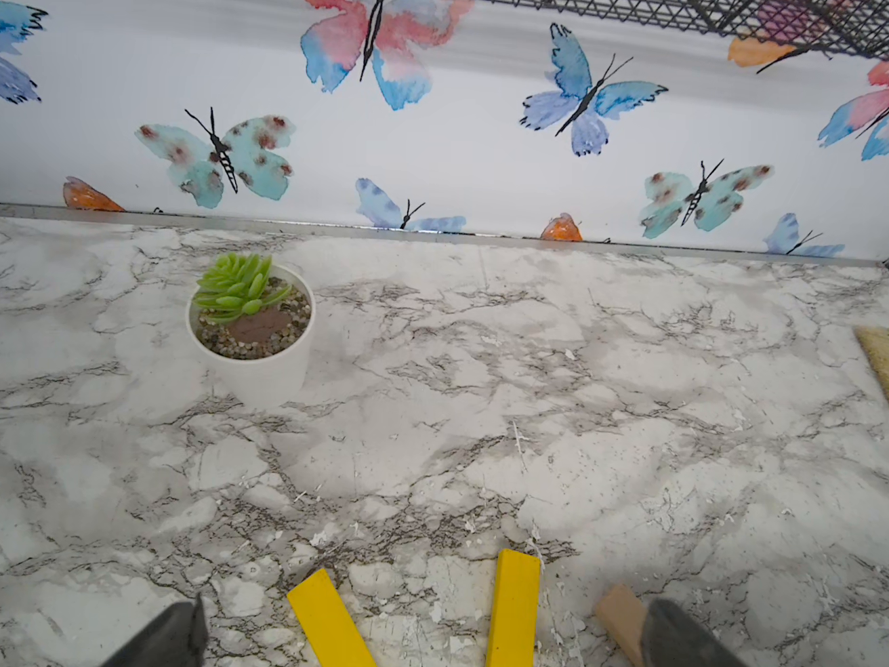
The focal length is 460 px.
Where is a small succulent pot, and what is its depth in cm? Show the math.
Pixel: (260, 373)
Opposite edges: (185, 317), (312, 344)
Size in pixels = sqrt((312 - 185)**2 + (344 - 317)**2) = 130 px
Real size ~ 9.0 cm
Depth = focal length * real size / size in pixels = 460 * 9.0 / 130 = 31.8 cm
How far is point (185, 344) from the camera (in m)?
0.412
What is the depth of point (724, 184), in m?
0.545
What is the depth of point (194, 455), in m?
0.363
